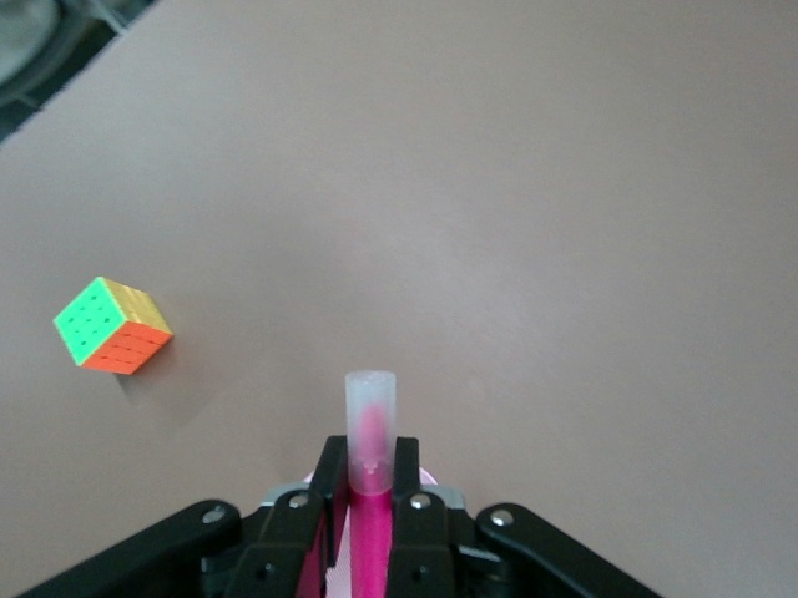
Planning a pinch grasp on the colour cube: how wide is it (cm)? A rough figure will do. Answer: 9
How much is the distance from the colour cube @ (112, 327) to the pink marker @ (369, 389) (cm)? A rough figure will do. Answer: 36
